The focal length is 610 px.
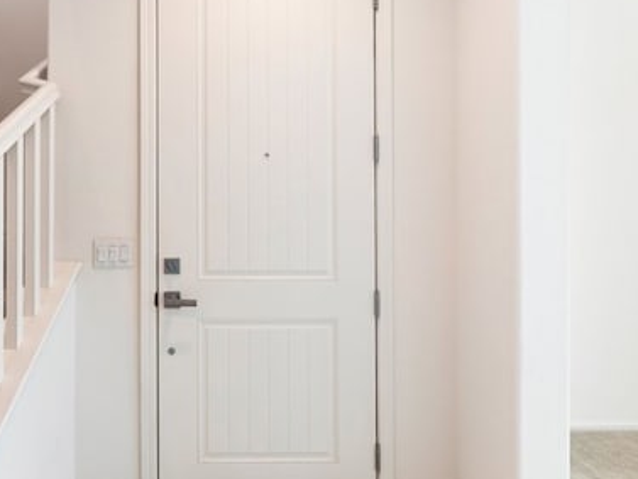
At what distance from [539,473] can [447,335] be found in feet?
2.17

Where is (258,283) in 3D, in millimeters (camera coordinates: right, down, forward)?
(-252, 176, 2493)

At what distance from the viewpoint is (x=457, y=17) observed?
2496mm

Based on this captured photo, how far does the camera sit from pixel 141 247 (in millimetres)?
2422

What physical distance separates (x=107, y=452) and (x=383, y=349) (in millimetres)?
1185

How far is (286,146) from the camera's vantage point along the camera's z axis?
8.11ft

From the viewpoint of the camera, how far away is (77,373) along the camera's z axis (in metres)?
2.42

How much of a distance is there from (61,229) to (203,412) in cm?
94

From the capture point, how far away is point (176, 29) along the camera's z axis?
2397mm

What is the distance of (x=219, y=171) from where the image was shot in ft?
8.04

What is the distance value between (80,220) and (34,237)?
0.33 m

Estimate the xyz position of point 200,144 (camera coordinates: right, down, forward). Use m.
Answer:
(-0.48, -0.38, 2.43)

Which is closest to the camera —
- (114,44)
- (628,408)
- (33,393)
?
(33,393)

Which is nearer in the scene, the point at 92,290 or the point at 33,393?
the point at 33,393

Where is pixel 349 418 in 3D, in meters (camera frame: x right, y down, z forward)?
(0.11, 0.72, 2.55)

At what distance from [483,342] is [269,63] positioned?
135 centimetres

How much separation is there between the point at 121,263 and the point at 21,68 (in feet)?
6.53

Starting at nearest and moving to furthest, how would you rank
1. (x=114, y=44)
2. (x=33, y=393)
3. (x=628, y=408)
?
(x=33, y=393), (x=114, y=44), (x=628, y=408)

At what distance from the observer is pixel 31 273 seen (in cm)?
210

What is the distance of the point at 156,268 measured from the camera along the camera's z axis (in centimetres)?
244

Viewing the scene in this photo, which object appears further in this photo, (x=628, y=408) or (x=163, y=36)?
(x=628, y=408)

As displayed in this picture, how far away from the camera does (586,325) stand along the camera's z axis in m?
3.68

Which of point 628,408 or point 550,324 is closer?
point 550,324
